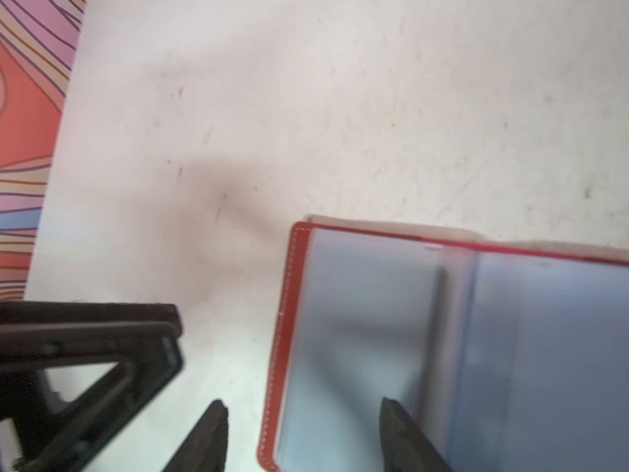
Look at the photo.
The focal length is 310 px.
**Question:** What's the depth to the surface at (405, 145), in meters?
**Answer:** 0.126 m.

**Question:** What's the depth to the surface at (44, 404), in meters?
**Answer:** 0.124 m.

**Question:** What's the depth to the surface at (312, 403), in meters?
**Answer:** 0.125 m.

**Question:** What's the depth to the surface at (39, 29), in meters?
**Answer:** 0.419 m.

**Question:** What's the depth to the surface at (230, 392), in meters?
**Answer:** 0.163 m.

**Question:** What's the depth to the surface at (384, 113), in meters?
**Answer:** 0.133 m.

